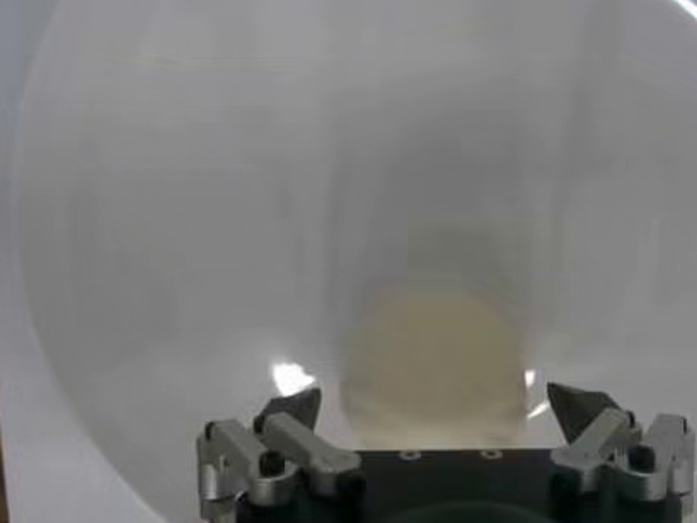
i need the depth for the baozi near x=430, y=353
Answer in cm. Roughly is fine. 26 cm.
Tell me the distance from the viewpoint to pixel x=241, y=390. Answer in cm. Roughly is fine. 24 cm.
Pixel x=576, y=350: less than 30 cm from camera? Yes.
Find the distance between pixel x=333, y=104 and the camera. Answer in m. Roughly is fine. 0.23 m.
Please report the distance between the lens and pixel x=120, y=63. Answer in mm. 225 mm.
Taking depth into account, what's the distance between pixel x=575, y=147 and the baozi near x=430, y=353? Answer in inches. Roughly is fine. 4 in.
